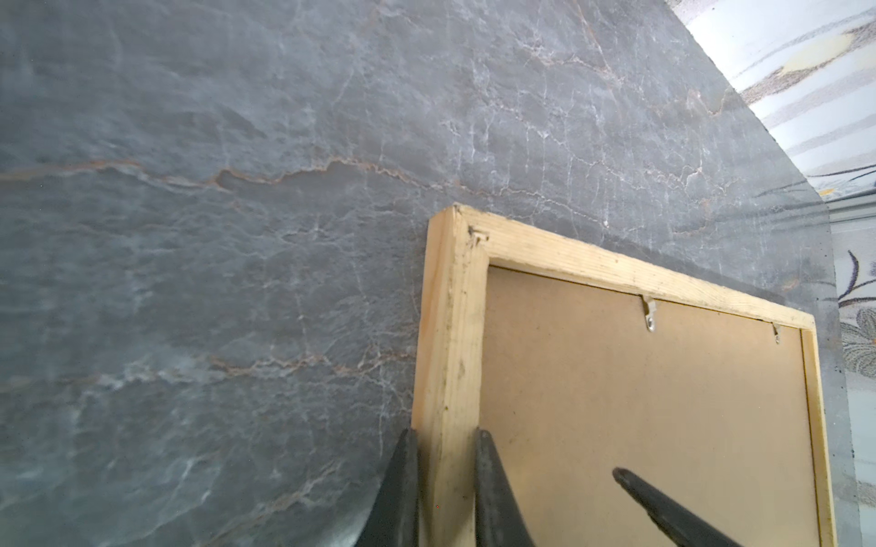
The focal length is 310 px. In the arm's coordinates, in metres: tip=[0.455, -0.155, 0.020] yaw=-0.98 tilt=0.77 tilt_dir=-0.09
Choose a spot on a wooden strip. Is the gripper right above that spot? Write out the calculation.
Wooden strip: at (445, 413)
Going straight down, the gripper lands at: (445, 446)
Gap right in the picture: about -0.004 m
Gap up in the picture: about 0.011 m
Picture right, in the arm's axes = (cos(yaw), sin(yaw)) = (cos(-0.98), sin(-0.98)) = (0.557, -0.830)
Picture up, in the arm's axes = (-sin(yaw), cos(yaw)) = (0.830, 0.557)
Move = gap right * picture right + gap up * picture up = -0.004 * (0.557, -0.830) + 0.011 * (0.830, 0.557) = (0.007, 0.009) m
Goal = tip + move = (0.455, -0.155) + (0.007, 0.009) = (0.462, -0.146) m
Distance to move = sqrt(0.007^2 + 0.009^2) = 0.011 m
Lined up (within 0.02 m)? 0.011 < 0.02, so yes
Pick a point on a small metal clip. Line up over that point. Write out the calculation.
Small metal clip: at (649, 301)
Going straight down, the gripper lands at: (445, 446)
Gap right in the picture: about 0.141 m
Gap up in the picture: about 0.041 m
Picture right, in the arm's axes = (cos(yaw), sin(yaw)) = (cos(-0.98), sin(-0.98)) = (0.557, -0.830)
Picture up, in the arm's axes = (-sin(yaw), cos(yaw)) = (0.830, 0.557)
Move = gap right * picture right + gap up * picture up = 0.141 * (0.557, -0.830) + 0.041 * (0.830, 0.557) = (0.113, -0.094) m
Goal = tip + move = (0.455, -0.155) + (0.113, -0.094) = (0.568, -0.249) m
Distance to move = sqrt(0.113^2 + (-0.094)^2) = 0.147 m
Lined up to begin with (within 0.02 m)? 0.147 >= 0.02, so no
